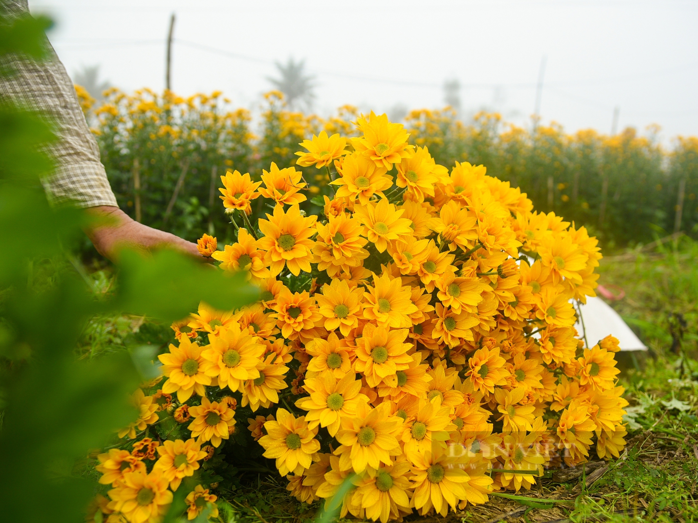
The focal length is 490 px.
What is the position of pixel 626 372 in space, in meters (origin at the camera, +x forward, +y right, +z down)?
(2.39, 1.34, 0.54)

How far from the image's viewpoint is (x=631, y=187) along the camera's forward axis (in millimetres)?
6300

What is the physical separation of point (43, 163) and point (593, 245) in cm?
146

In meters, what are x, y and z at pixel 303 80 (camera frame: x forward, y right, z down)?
(46.81, -4.36, -17.39)

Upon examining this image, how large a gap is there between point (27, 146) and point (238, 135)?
4284 millimetres

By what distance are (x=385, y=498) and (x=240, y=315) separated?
486 mm

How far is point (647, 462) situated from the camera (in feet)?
4.68

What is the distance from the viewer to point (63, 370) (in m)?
0.24

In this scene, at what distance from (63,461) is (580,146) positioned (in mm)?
7318

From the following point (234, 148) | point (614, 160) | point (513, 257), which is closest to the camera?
point (513, 257)

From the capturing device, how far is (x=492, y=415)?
1341mm

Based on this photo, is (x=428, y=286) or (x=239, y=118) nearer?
(x=428, y=286)

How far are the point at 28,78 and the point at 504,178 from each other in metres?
5.50

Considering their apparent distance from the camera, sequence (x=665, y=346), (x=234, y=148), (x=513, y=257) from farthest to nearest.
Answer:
(x=234, y=148), (x=665, y=346), (x=513, y=257)

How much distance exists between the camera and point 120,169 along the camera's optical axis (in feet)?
13.0

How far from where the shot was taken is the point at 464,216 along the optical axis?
124 centimetres

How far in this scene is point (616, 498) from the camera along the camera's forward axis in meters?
1.21

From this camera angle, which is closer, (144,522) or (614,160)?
(144,522)

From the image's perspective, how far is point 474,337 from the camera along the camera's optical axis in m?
1.31

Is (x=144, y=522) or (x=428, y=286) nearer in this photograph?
(x=144, y=522)

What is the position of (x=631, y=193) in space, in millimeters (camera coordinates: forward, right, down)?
(6399, 3637, -881)

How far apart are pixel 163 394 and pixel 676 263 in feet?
13.7

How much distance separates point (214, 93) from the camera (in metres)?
4.16
